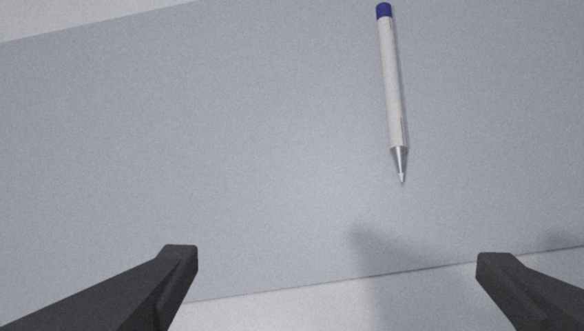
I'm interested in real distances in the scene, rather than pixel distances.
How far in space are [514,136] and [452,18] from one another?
8.5 centimetres

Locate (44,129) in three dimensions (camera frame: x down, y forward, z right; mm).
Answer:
(-24, 315, -165)

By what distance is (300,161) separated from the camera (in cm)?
27.8

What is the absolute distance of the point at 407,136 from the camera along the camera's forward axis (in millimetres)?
272

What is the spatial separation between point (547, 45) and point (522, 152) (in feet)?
0.231

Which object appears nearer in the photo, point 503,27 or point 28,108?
point 503,27

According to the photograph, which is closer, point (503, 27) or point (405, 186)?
point (405, 186)

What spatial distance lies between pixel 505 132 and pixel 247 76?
0.158 metres

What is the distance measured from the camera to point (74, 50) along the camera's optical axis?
33.4 cm

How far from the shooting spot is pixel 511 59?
0.914 feet

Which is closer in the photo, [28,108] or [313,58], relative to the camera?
[313,58]

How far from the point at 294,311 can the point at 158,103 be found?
0.518 ft

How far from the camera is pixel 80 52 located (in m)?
0.333

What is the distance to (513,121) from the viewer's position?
0.266 m

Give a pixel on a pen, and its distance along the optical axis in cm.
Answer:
(391, 86), 27.4 cm

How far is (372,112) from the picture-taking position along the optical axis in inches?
11.07

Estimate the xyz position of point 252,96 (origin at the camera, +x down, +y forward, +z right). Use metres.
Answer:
(-0.043, 0.298, -0.025)

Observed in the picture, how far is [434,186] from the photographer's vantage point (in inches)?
10.23
